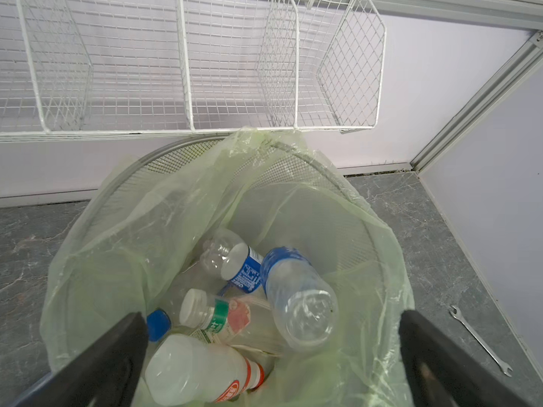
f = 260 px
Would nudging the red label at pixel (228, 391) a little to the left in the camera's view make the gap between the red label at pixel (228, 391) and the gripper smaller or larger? larger
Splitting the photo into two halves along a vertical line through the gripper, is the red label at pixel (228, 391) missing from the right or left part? right
